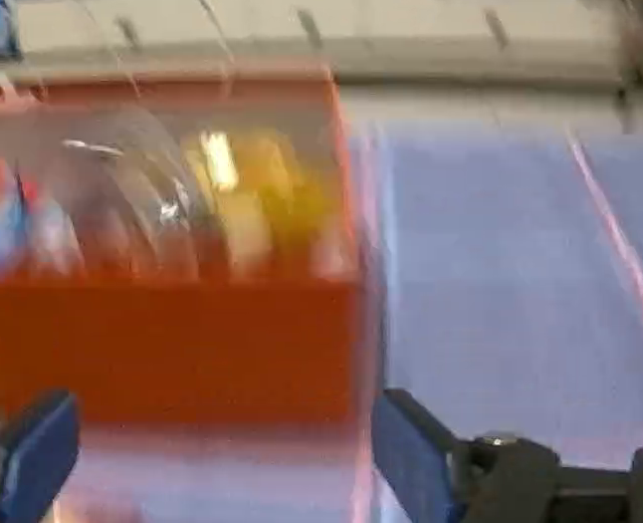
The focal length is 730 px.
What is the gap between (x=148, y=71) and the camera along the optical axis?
1.610m

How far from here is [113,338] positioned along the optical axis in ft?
0.928

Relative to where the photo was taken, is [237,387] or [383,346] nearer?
[237,387]

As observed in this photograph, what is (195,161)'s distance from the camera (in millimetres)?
364

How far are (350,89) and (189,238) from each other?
1357 mm

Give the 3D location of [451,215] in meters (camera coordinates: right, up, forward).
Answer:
(0.085, 0.029, 0.481)

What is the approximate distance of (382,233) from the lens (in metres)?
0.465

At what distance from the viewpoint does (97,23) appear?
1557mm

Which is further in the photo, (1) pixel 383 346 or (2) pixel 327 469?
(1) pixel 383 346

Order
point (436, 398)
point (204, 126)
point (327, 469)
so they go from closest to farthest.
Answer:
point (327, 469), point (436, 398), point (204, 126)

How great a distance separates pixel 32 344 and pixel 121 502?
3.08 inches

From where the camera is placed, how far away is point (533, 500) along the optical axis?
0.082 meters

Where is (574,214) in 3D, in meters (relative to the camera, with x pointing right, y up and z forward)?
(0.171, 0.030, 0.478)

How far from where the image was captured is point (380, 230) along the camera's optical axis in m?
0.468

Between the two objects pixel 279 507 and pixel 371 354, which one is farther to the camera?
pixel 371 354

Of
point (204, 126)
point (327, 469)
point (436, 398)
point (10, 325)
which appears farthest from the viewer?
point (204, 126)

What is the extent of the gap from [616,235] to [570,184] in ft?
0.217

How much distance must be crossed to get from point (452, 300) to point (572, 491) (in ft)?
1.058

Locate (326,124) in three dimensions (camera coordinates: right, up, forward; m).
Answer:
(0.004, 0.076, 0.410)

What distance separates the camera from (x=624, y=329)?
1.260 feet

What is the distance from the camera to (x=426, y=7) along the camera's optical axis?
1.509 m

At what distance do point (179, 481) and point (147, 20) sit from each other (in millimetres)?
1430
